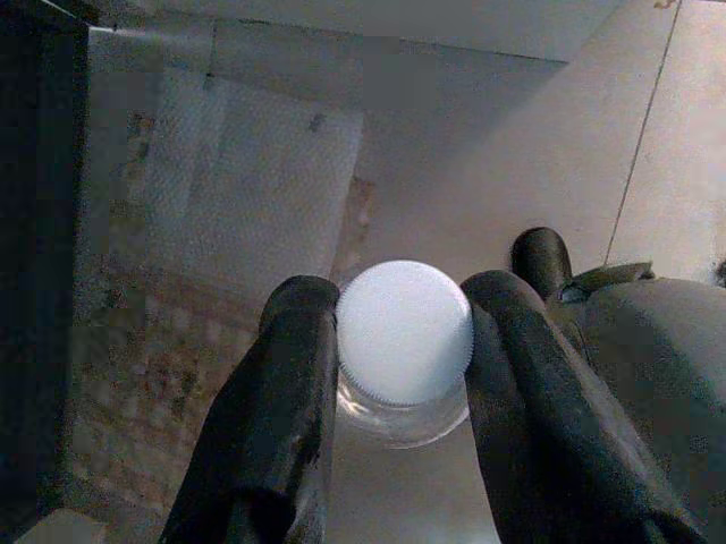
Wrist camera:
The segment joining the surface at (303, 326) and the white-capped bottle near (405, 332) has a length of 19 mm.
The range from the camera to the white-capped bottle near (405, 332) is 86 mm.
The estimated depth of the surface at (303, 326) from the camera is 78 mm.
